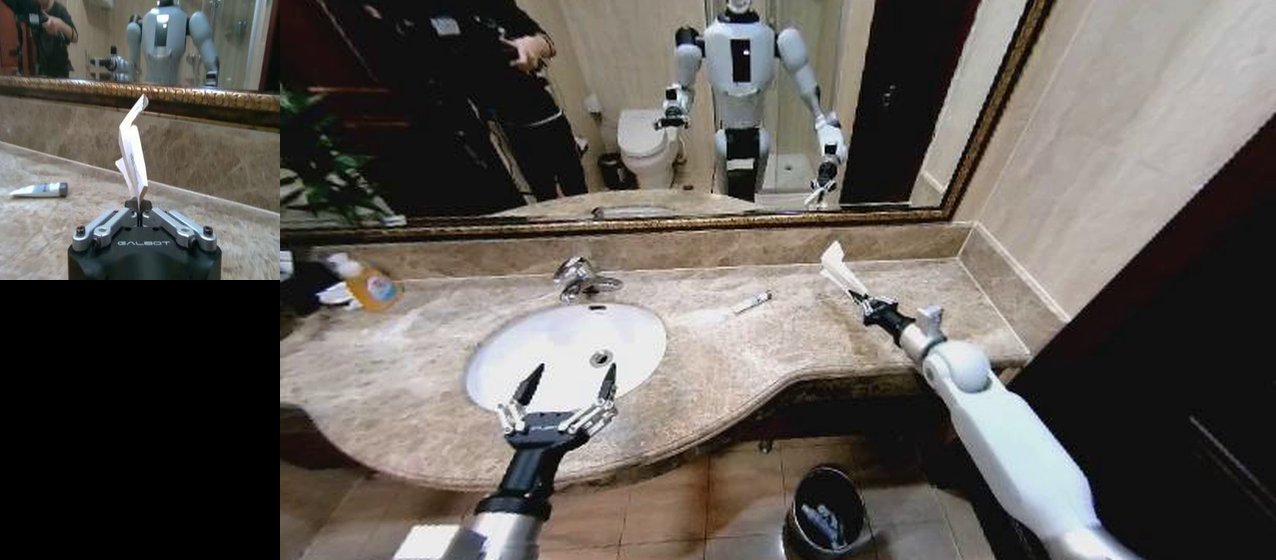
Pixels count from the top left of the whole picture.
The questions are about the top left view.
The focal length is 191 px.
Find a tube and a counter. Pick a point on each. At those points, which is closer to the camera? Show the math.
Tube: pixel (38, 190), depth ~ 39.7 cm
Counter: pixel (9, 233), depth ~ 31.5 cm
Compare the depths: 31.5 < 39.7
Answer: counter
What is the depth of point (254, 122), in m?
0.373
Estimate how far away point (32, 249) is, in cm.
29.0
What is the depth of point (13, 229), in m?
0.323
